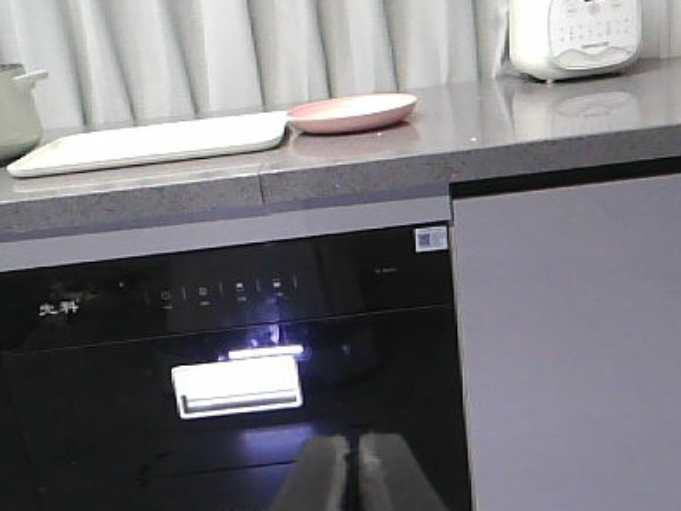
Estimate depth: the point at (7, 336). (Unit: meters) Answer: About 1.133 m.
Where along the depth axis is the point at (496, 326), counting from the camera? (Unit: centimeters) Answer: About 112.0 cm.
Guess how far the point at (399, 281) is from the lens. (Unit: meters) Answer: About 1.105 m.
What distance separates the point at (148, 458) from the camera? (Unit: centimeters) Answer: About 118.1 cm.
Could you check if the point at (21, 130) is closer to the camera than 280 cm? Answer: Yes.
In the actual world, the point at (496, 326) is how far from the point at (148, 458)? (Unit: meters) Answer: About 0.508 m.
